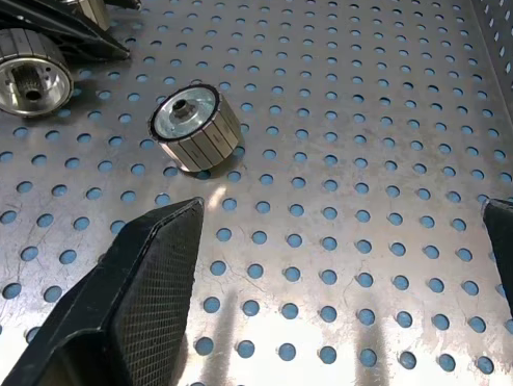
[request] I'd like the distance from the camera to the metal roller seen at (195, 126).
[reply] 17.4 centimetres.
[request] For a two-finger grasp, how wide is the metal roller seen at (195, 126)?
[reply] 3.4 centimetres.
